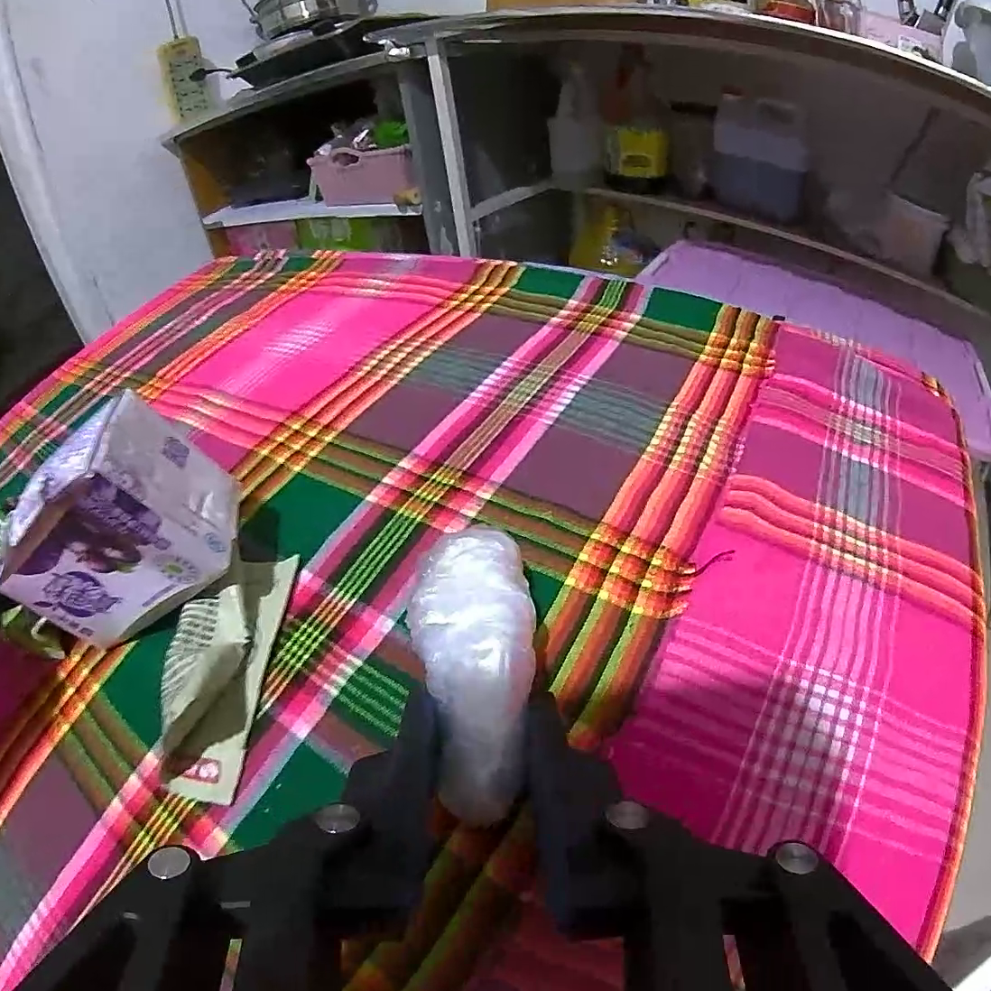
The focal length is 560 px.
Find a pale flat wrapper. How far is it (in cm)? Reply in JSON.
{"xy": [217, 672], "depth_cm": 13.8}
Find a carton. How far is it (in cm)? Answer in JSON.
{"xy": [118, 536], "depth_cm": 13.0}
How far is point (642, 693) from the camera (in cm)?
13.1
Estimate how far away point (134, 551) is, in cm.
13.5
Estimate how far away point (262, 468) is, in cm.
20.7
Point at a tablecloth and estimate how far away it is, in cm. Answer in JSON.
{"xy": [822, 546], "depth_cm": 15.0}
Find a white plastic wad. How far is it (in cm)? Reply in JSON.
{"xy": [474, 654], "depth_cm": 11.8}
